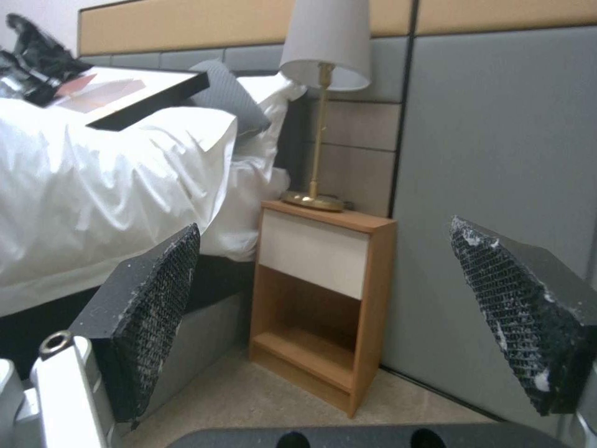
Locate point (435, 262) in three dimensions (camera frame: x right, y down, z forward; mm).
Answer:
(479, 104, 1052)

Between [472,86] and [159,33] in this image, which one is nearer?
[472,86]

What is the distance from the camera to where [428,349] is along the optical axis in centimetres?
109.4

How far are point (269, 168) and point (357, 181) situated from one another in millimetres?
343

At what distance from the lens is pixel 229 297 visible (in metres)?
1.022

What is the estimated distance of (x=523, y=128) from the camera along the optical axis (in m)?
0.884

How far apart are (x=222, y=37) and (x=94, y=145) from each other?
1033 millimetres

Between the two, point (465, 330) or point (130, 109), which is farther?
point (465, 330)

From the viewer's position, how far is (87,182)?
54.7cm

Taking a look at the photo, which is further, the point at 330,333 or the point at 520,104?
the point at 330,333

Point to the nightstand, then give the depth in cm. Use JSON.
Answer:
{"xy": [319, 298], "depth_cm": 124.0}

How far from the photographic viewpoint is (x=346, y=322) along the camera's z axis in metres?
1.194

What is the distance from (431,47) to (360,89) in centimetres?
25.8

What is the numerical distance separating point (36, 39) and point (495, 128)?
168.3 centimetres

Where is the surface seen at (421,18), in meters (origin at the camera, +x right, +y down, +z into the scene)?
(0.417, -0.513, 1.007)

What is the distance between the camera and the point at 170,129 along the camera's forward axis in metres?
0.709

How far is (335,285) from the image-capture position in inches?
34.85

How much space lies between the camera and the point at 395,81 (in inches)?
42.02
